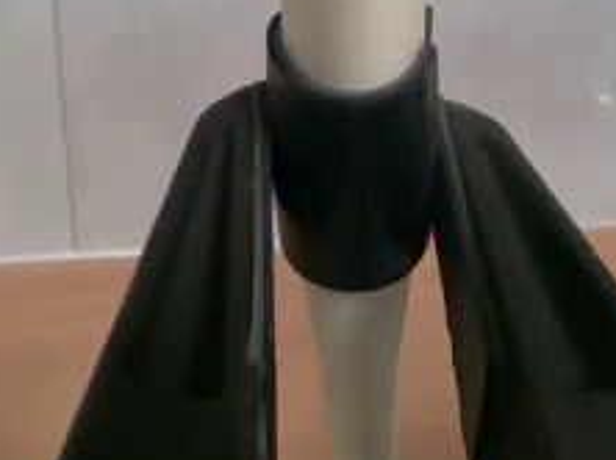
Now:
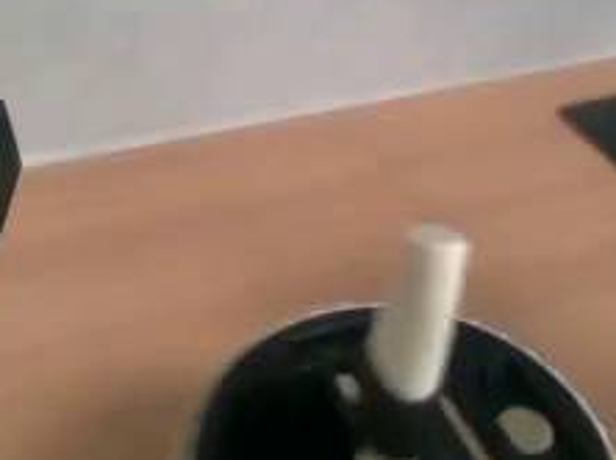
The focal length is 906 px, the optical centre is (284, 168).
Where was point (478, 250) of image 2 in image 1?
hidden
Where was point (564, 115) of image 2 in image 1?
out of view
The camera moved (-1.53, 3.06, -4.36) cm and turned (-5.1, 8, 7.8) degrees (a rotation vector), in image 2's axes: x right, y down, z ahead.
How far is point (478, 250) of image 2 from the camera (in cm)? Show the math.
Match in image 1: hidden, so can't triangulate
Depth by eye ≈ 68.6 cm
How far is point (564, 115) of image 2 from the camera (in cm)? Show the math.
Match in image 1: out of view, so can't triangulate
Depth by eye ≈ 85.8 cm
